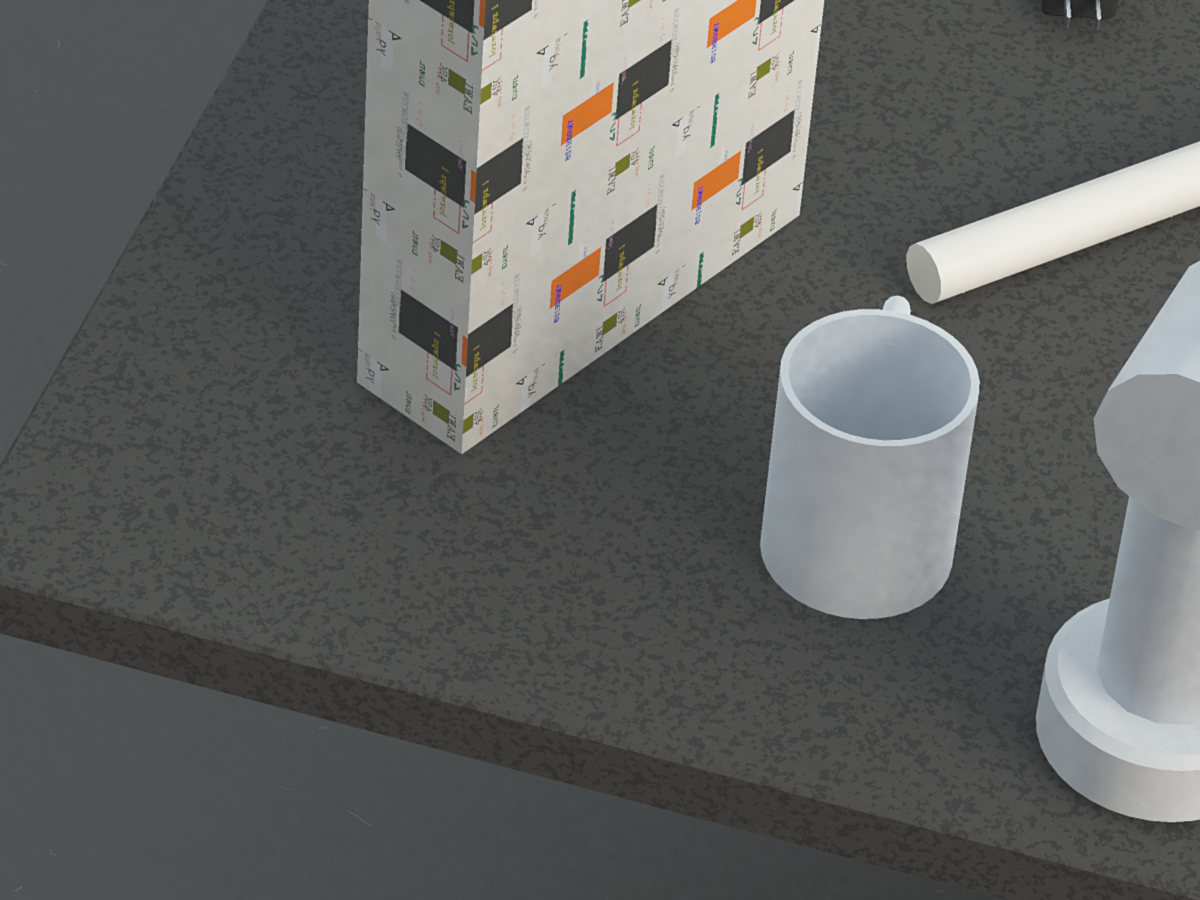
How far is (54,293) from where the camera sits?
2764mm

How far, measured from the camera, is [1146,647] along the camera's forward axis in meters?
1.67

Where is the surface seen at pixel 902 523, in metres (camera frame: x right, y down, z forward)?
(0.110, 0.027, 1.731)

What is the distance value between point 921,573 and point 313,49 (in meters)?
0.39

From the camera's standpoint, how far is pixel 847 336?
1.76m

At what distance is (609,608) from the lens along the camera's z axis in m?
1.76

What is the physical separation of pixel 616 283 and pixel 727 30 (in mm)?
109

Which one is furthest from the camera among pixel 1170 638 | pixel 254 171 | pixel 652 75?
pixel 254 171

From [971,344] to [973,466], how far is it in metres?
0.07

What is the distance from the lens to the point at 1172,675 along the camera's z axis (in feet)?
5.47

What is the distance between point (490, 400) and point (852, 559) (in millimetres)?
160

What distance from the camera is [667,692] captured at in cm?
173.1

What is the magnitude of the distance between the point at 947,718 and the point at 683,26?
27.5cm

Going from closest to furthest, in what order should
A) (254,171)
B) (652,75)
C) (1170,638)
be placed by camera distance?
1. (1170,638)
2. (652,75)
3. (254,171)

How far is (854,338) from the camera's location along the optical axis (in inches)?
69.23

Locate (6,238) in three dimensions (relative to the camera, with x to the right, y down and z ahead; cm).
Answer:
(-34.8, -12.4, 279.6)

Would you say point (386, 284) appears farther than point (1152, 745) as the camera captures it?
Yes

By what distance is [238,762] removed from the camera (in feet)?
8.24

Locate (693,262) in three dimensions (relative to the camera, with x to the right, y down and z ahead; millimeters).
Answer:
(37, -74, 1875)

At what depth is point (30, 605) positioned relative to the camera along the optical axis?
1756 mm

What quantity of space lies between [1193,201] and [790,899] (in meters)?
0.65

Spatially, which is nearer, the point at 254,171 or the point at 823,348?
the point at 823,348
